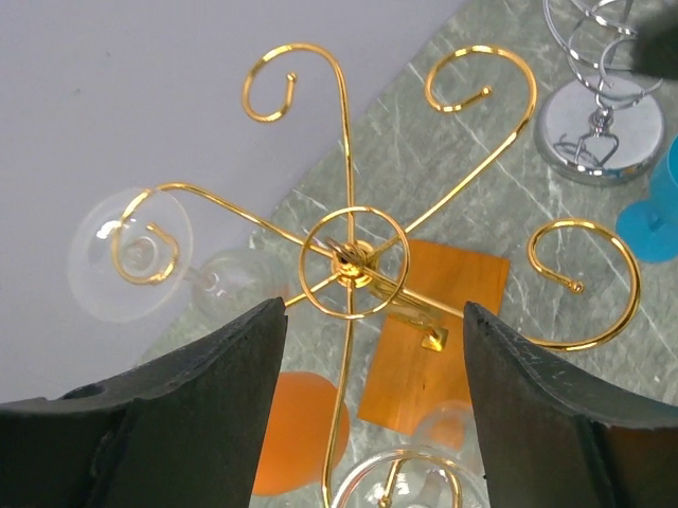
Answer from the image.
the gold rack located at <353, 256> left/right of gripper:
left
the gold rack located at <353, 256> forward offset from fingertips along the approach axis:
6.0 cm
